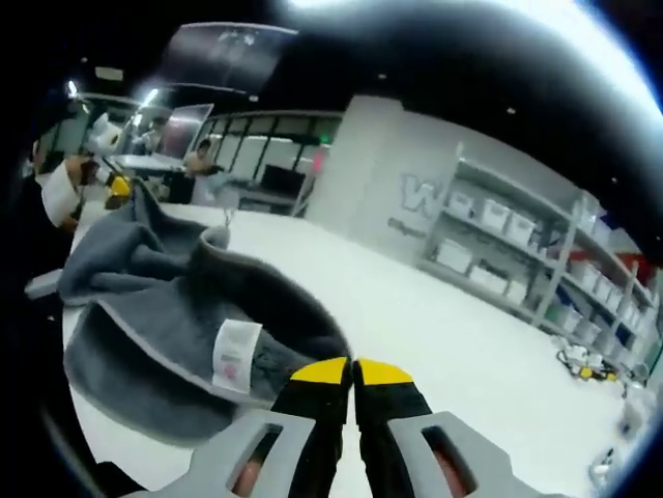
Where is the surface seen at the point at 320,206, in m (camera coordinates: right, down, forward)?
(-0.356, -0.703, 2.931)

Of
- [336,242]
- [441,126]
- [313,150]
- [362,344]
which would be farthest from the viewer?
[313,150]

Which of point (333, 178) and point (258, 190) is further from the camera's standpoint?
point (333, 178)

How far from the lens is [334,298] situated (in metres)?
0.40

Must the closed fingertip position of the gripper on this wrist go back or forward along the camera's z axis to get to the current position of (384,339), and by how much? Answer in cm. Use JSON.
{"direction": "forward", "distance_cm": 18.9}

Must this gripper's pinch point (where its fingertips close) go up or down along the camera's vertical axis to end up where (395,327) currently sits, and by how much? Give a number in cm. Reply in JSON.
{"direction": "down", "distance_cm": 6.6}

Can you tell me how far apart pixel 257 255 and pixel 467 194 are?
2.63 meters

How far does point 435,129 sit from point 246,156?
13.659 feet

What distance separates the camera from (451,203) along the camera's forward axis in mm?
2036

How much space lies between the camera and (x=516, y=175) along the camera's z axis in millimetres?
2057

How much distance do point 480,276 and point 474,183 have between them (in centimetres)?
113.1

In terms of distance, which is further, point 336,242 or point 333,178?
point 333,178

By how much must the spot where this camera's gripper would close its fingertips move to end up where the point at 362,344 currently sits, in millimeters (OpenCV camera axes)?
(10, 63, 157)

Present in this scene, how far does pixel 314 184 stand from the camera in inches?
115.43

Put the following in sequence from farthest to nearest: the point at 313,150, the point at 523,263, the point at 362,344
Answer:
1. the point at 313,150
2. the point at 523,263
3. the point at 362,344

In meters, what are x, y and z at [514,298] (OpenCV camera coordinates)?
(1.845, 0.437, 1.874)

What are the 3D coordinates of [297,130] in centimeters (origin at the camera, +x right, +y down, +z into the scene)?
(-99.0, -259.8, 382.7)

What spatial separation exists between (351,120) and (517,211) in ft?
8.29

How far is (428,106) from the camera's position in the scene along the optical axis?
2.37 m

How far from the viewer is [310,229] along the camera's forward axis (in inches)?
40.28

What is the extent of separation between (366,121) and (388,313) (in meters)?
2.95

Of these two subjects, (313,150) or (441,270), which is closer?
(441,270)

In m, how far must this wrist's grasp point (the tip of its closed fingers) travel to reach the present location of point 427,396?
0.16

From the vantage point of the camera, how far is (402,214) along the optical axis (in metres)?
2.70

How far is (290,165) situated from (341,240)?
3.54 metres

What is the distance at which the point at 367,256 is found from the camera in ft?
2.90

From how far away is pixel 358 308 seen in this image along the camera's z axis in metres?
0.40
